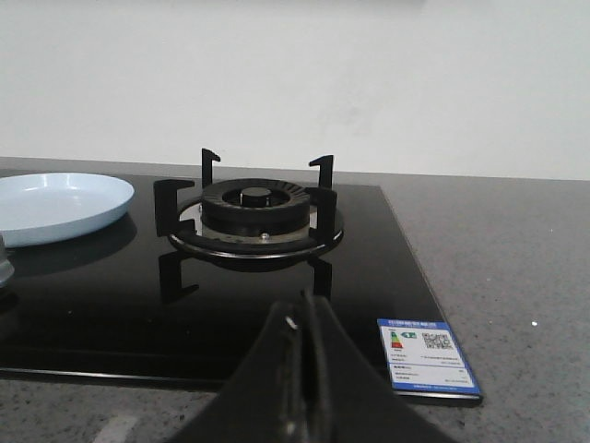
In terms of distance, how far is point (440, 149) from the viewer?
0.726 meters

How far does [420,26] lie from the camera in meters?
0.661

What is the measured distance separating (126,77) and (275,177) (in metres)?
0.276

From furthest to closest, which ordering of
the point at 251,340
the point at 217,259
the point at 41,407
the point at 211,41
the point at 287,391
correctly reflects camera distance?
the point at 211,41 > the point at 217,259 > the point at 251,340 > the point at 41,407 > the point at 287,391

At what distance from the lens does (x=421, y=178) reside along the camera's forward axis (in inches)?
27.28

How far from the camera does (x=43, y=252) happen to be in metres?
0.385

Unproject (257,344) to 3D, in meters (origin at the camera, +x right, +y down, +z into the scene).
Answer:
(-0.007, 0.027, 0.091)

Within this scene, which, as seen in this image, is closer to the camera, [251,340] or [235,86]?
[251,340]

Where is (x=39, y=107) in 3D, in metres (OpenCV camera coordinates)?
(-0.397, -0.162, 0.719)

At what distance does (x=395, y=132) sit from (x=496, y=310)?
43.0 centimetres

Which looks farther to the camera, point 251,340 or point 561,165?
point 561,165

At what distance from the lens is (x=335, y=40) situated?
67.1cm

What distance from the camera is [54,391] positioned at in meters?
0.241

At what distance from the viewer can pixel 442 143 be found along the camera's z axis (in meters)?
0.722

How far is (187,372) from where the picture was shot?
25.1 cm

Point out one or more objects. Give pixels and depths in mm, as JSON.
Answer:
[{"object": "plate", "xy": [54, 205], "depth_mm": 489}, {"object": "blue energy label", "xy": [427, 355], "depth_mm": 268}, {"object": "bare burner", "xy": [253, 213], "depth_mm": 409}]

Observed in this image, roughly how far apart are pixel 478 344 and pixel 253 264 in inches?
7.00

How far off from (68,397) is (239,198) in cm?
26.6
